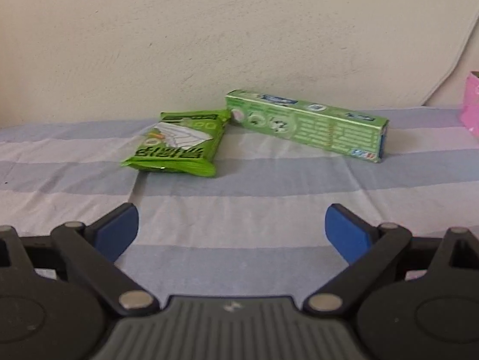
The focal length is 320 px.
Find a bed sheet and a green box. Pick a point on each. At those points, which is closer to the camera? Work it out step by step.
Bed sheet: pixel (244, 231), depth ~ 23.7 cm
Green box: pixel (340, 130), depth ~ 31.3 cm
Comparison: 23.7 < 31.3
Closer to the camera: bed sheet
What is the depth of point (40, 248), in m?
0.083
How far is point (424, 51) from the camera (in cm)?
37.9
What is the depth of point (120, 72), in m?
0.418
